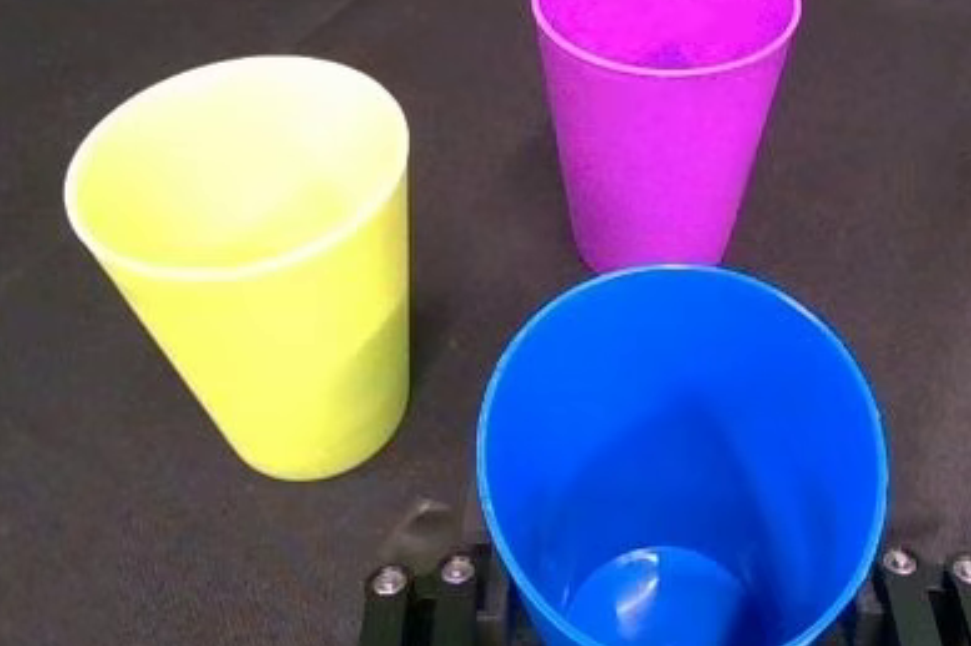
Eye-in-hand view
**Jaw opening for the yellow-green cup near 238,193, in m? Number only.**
0.056

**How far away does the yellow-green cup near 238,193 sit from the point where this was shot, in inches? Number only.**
8.7

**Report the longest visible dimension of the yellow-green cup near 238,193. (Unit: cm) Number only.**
8.7

